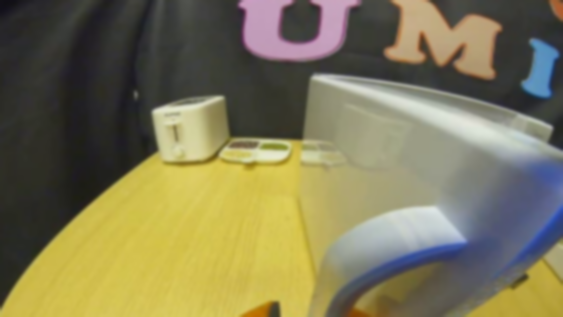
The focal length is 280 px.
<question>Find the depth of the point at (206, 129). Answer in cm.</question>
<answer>59.3 centimeters.</answer>
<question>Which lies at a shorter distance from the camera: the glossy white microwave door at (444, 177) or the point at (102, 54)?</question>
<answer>The glossy white microwave door at (444, 177).</answer>
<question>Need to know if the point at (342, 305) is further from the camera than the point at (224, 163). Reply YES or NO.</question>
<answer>NO.</answer>
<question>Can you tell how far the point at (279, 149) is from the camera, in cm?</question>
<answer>67.0 centimeters.</answer>
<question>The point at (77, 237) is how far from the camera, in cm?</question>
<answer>32.5 centimeters.</answer>
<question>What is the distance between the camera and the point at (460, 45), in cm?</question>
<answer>59.3 centimeters.</answer>
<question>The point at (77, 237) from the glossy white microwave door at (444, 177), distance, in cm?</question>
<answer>46.3 centimeters.</answer>
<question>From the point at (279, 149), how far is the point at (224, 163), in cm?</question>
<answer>14.3 centimeters.</answer>
